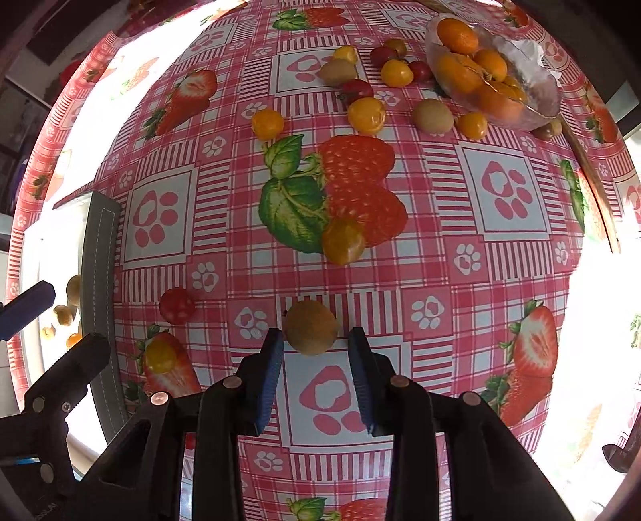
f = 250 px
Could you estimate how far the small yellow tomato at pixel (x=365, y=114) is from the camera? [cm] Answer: Around 12.1 cm
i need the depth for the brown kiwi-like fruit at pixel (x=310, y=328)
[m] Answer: Around 0.119 m
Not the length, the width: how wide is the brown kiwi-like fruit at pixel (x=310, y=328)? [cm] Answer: Around 2.8 cm
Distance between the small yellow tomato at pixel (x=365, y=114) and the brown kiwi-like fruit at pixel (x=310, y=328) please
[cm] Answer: Around 12.4 cm
